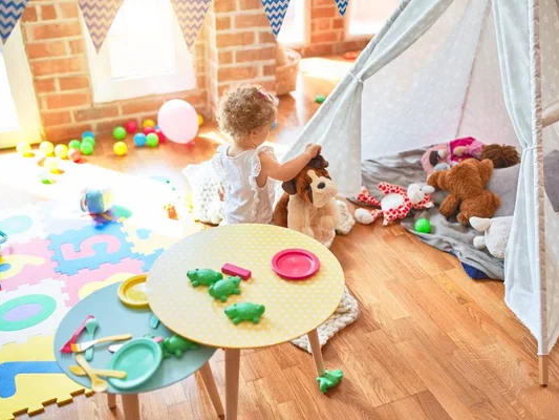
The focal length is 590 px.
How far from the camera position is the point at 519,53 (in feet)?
5.95

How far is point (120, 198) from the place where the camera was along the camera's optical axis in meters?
2.76

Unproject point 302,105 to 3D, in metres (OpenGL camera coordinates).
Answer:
(0.15, 0.67, -3.80)

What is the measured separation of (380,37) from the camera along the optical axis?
2.35 meters

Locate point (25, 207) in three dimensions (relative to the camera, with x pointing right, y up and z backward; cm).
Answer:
(-116, 1, -268)

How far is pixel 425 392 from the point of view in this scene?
1.76 m

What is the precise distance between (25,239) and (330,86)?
240cm

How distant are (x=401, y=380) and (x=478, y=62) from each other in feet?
5.29

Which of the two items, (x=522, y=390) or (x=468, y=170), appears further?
(x=468, y=170)

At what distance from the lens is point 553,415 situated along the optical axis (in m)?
1.68

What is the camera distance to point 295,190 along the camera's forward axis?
219 centimetres

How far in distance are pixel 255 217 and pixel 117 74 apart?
5.27 ft

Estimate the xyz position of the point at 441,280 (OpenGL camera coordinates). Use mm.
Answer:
(609, -267, -2226)

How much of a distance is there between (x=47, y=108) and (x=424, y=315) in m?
2.28

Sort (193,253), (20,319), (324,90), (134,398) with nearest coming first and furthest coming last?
(134,398), (193,253), (20,319), (324,90)

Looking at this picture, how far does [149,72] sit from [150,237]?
4.19ft

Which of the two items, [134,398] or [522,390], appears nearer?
[134,398]

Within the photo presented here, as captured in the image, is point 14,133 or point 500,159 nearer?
point 500,159

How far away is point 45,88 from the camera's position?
10.2 feet

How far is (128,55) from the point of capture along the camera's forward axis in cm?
329

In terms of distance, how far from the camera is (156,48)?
10.9 ft

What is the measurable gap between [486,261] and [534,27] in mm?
906

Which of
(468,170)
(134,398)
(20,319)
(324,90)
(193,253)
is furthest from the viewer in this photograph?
(324,90)
